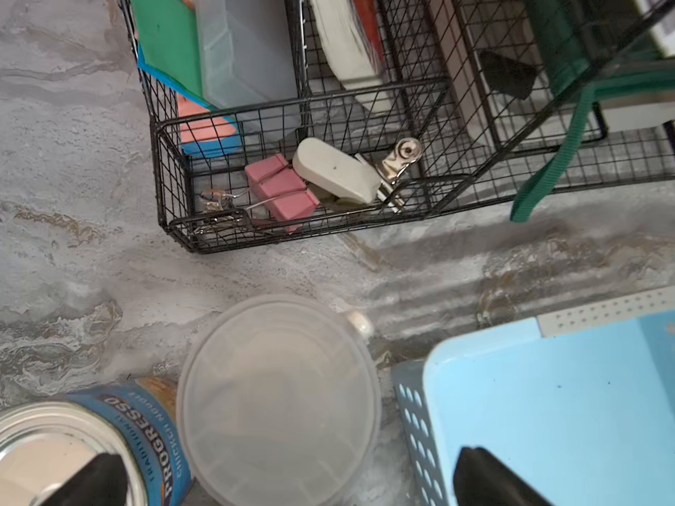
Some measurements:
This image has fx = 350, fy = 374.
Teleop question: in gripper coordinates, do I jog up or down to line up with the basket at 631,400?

Down

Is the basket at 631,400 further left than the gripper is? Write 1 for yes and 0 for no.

0

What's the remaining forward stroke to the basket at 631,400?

Approx. 0.118 metres

